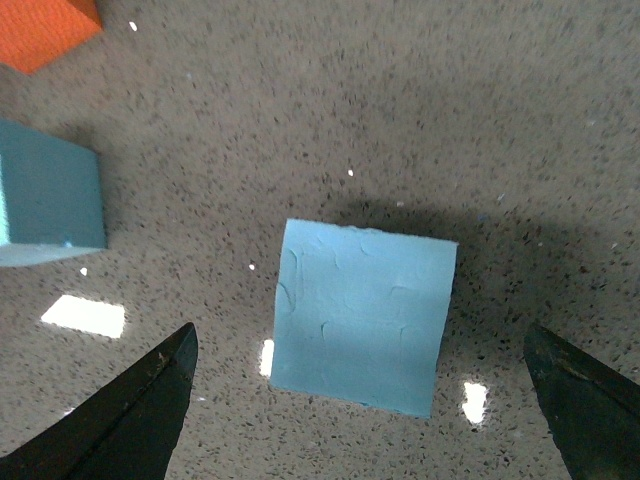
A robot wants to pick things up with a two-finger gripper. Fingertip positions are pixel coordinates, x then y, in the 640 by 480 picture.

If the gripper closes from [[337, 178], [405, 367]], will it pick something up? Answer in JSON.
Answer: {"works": false, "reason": "finger_hits_object"}

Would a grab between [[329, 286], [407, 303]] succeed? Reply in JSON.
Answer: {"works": false, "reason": "too_narrow"}

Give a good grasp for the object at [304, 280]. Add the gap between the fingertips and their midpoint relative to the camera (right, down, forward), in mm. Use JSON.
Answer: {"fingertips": [[272, 290], [468, 325]], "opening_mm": 82, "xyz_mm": [18, 26, 164]}

